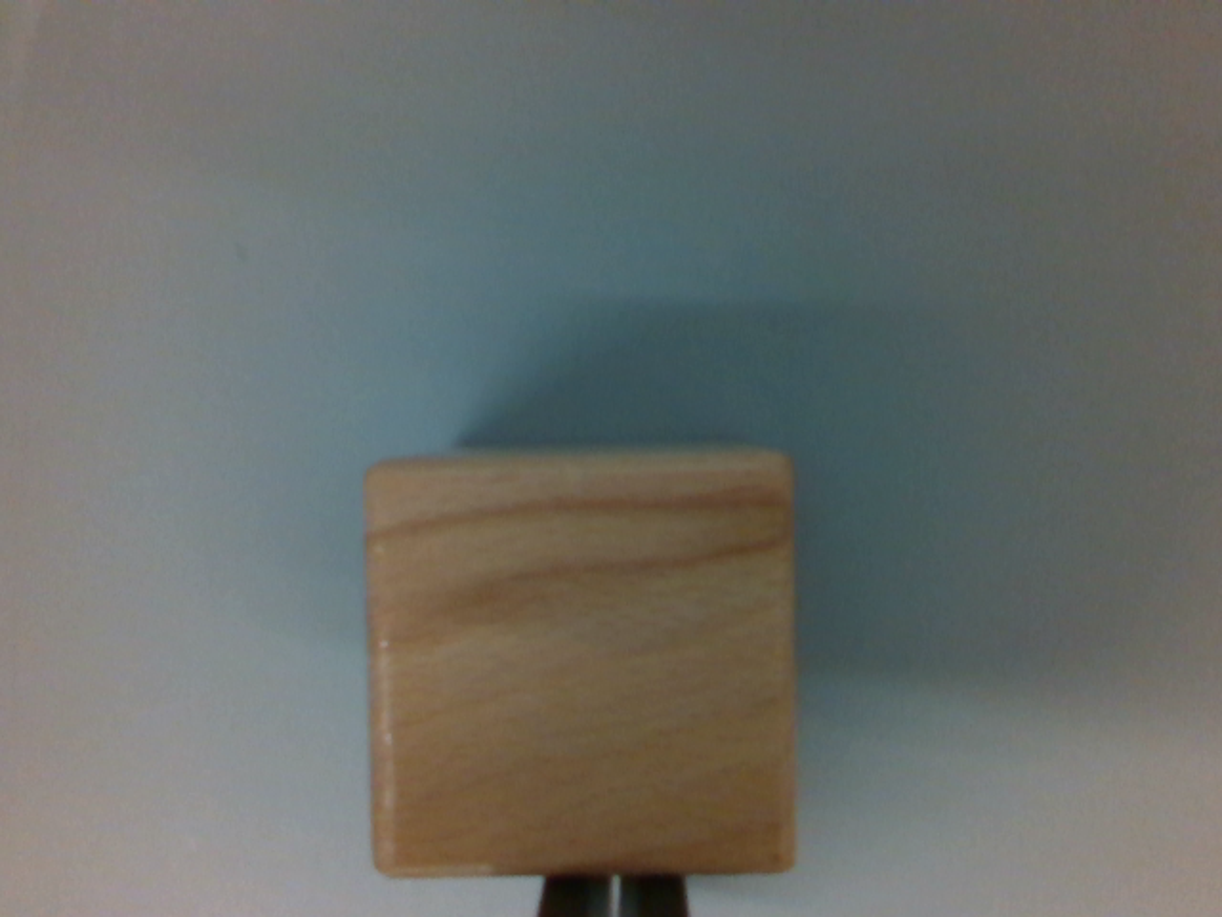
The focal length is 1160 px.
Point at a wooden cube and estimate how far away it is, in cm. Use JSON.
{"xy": [583, 610], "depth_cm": 11.6}
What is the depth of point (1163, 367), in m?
0.158
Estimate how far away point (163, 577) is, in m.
0.164
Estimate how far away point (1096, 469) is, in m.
0.159
